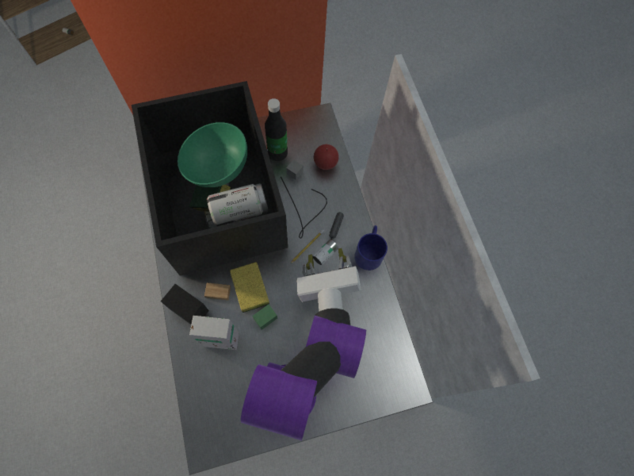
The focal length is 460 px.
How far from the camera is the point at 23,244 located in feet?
6.892

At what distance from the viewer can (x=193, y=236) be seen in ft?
3.451

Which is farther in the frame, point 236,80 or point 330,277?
point 236,80

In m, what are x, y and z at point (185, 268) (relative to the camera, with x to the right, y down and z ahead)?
(-0.343, 0.079, 1.205)

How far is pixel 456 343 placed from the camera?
1428 millimetres

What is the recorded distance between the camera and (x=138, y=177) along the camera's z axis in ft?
7.372

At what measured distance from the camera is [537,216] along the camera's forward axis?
2244 mm

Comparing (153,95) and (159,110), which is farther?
(153,95)

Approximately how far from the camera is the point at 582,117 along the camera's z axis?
97.34 inches

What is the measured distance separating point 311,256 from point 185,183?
0.463 m

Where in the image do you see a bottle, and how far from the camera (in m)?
(276,132), 1.252 m

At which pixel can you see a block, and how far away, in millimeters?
(217, 291), 1212 millimeters

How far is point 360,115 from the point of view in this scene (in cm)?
242.6

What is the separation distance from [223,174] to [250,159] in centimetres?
20.5

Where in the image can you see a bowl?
(213, 155)

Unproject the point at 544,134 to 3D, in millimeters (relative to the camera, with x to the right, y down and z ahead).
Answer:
(1190, -540, 2423)

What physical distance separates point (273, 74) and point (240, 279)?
0.682m

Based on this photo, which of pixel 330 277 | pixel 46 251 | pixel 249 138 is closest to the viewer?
pixel 330 277

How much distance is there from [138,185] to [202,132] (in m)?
1.179

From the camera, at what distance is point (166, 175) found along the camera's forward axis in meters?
1.350
